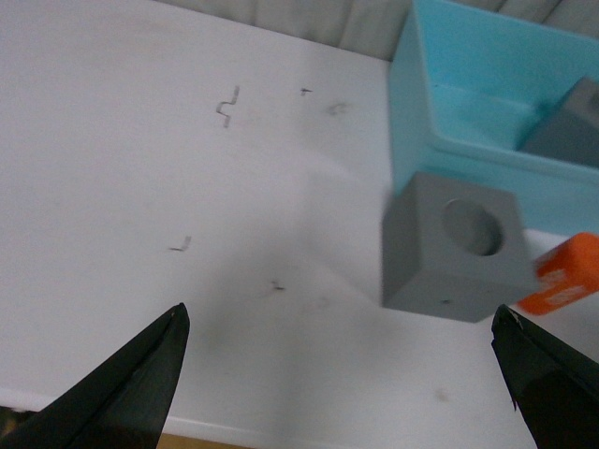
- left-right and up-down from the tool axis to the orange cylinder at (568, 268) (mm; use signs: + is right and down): 201, 101
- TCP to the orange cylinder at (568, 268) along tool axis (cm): 15.7
